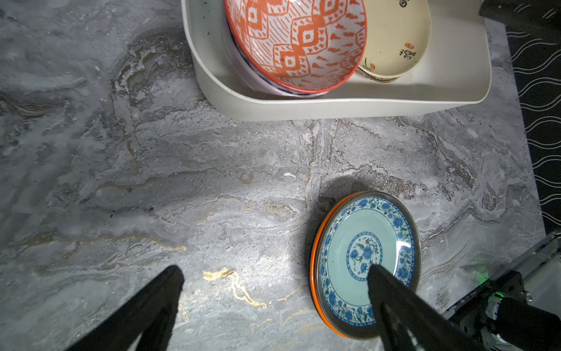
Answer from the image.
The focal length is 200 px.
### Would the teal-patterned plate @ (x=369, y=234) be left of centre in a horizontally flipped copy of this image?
yes

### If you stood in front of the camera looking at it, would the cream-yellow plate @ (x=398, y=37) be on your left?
yes

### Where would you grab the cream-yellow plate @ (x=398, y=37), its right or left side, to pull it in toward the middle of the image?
left

